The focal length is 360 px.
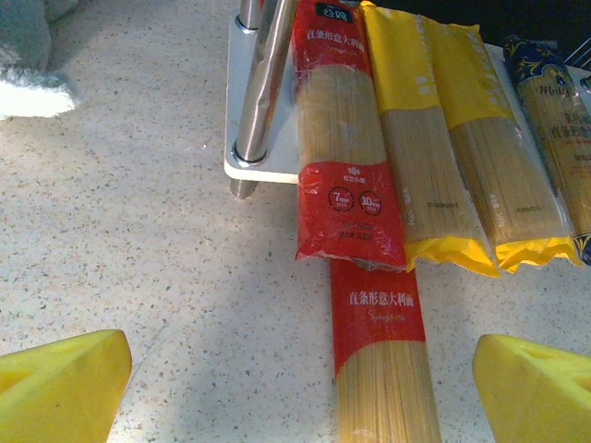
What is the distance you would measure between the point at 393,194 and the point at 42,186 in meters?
0.304

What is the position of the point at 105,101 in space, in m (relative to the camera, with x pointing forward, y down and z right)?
(0.363, -0.121, -0.193)

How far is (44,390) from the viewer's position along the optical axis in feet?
0.212

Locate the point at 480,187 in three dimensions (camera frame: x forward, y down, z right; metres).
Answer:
(0.329, -0.031, 0.170)

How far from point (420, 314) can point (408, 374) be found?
5.5cm

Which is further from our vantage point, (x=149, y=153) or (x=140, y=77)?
(x=140, y=77)

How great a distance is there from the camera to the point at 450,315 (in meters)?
0.359

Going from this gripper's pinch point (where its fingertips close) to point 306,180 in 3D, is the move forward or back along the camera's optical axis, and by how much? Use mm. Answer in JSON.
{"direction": "forward", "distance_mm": 189}

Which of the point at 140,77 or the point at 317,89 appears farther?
the point at 140,77

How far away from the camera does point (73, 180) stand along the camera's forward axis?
0.322 m

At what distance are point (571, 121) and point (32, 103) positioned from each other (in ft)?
1.717

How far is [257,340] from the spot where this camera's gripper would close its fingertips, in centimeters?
22.5

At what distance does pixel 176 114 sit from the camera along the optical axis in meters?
0.378

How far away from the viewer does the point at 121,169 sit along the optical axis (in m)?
0.338

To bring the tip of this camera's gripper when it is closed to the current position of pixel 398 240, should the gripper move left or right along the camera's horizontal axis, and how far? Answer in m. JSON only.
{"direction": "right", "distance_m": 0.079}

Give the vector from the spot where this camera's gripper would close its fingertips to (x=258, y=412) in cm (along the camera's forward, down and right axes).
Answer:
(18.9, 11.7, -3.1)

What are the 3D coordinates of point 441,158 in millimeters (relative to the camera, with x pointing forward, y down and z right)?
(311, -55, 127)

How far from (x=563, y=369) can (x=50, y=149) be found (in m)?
0.393

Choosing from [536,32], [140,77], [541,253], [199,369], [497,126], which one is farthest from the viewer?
[536,32]

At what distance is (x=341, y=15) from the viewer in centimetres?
36.3

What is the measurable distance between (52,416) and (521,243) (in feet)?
1.099

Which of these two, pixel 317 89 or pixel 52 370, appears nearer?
pixel 52 370

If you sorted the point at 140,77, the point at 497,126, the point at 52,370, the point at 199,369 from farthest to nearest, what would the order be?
the point at 140,77 > the point at 497,126 > the point at 199,369 > the point at 52,370

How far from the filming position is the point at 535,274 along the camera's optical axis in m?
0.408

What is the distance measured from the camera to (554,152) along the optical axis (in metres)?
0.378

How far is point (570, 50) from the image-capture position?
0.599m

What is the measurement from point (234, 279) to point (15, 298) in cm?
16.8
